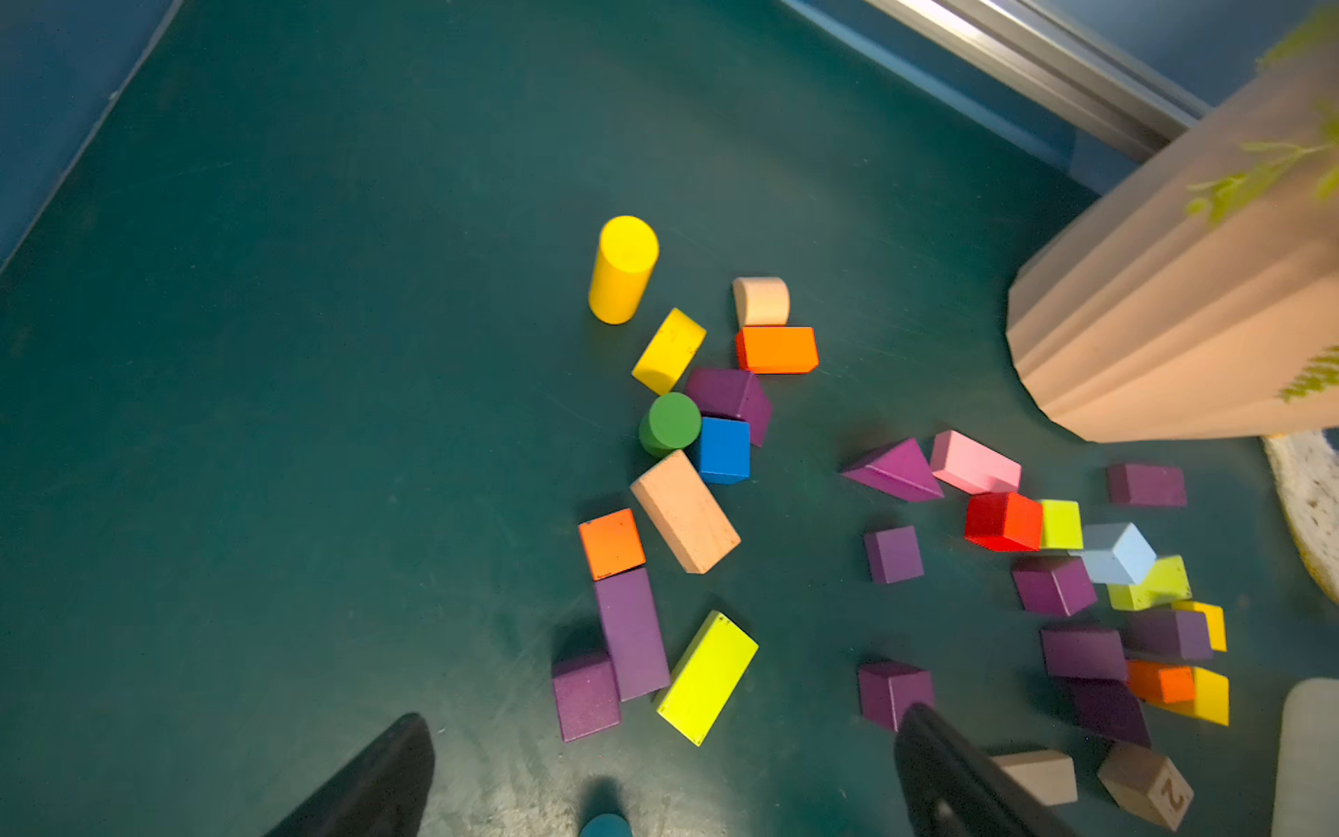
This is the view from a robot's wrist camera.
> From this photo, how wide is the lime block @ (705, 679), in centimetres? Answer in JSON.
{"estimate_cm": 3.4}
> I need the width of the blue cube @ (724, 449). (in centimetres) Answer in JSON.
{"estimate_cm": 3.0}
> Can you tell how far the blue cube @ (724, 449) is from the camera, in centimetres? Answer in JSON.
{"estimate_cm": 26.2}
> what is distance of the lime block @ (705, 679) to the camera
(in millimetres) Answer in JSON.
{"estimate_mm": 254}
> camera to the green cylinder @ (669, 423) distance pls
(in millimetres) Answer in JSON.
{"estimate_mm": 256}
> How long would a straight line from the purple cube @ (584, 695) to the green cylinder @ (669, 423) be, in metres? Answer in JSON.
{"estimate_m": 0.134}
